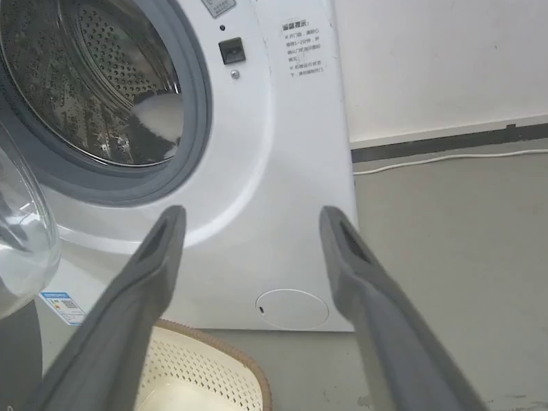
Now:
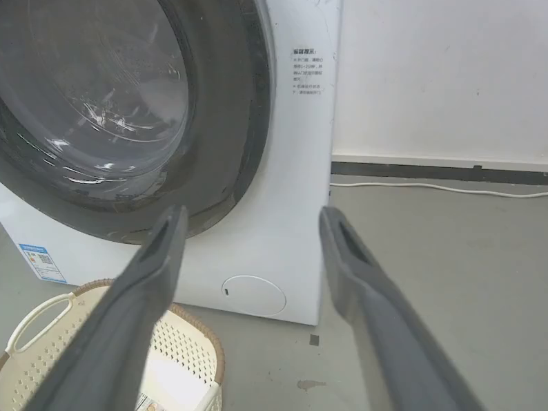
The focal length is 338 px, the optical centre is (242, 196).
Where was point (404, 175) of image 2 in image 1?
[431, 150]
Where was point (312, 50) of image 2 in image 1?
[304, 22]
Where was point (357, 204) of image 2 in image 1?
[388, 191]
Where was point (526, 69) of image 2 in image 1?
[544, 10]
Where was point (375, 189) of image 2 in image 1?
[403, 171]
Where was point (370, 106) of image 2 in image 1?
[380, 83]
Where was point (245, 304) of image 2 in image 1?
[284, 320]
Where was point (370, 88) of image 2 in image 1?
[376, 65]
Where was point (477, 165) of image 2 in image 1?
[510, 124]
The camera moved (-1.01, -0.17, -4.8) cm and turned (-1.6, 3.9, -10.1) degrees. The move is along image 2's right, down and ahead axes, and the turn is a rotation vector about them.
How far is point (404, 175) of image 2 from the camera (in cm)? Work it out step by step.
Match in image 1: (431, 150)
Lens distortion: small
With the camera's turn undone = (431, 150) rotated by (1.6, -3.9, 10.1) degrees = (408, 173)
Disparity in x = 408 − 404 = 4 px, too small to triangulate
Estimated depth ≈ 95.2 cm
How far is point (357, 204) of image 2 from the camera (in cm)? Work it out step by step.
Match in image 1: (388, 191)
Lens distortion: small
With the camera's turn undone = (388, 191) rotated by (1.6, -3.9, 10.1) degrees = (361, 205)
Disparity in x = 361 − 357 = 4 px, too small to triangulate
Estimated depth ≈ 89.6 cm
